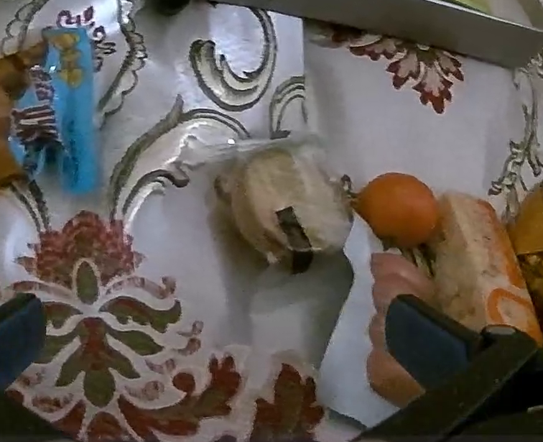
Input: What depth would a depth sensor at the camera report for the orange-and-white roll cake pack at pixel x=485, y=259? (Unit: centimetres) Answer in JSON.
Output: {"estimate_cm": 21.9}
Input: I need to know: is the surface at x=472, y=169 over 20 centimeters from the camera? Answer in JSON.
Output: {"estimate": true}
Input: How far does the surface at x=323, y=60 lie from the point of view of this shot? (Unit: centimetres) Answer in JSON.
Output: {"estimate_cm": 26.1}
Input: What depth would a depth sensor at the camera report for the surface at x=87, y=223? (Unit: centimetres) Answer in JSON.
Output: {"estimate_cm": 18.3}
